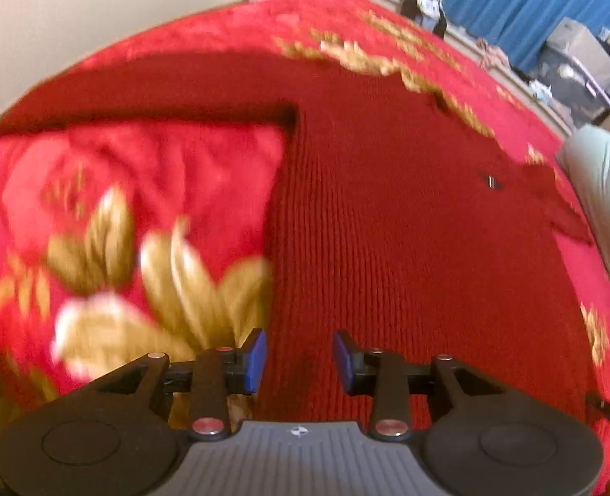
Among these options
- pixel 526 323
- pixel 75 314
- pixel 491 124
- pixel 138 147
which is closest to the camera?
pixel 75 314

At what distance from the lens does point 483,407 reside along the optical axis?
0.197 feet

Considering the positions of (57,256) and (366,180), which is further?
(366,180)

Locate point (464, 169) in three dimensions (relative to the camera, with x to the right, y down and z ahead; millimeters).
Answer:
(226, -113, 391)

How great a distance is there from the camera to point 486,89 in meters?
0.900

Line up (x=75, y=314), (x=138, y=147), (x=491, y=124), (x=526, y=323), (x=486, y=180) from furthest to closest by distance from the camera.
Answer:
(x=491, y=124) → (x=486, y=180) → (x=526, y=323) → (x=138, y=147) → (x=75, y=314)

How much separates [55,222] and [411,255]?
0.957ft

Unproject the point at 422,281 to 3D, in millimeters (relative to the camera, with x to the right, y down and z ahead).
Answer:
(101, 28, 252)

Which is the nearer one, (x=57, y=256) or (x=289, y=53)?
(x=57, y=256)

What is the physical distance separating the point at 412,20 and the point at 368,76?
162.1cm

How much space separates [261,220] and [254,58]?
0.833ft

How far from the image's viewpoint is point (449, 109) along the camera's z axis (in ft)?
1.601

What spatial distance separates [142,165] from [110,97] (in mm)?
101

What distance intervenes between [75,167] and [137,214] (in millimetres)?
82

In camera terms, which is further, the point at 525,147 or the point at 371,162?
the point at 525,147

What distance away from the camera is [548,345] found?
0.903 ft

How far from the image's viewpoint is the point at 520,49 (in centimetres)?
167.9

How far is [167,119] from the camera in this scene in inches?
9.97

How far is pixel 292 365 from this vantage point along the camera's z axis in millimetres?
176

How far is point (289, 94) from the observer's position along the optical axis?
12.28 inches

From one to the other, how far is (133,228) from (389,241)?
204 millimetres

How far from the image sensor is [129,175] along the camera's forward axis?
214mm

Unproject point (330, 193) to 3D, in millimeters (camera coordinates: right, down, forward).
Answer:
(22, -46, 265)
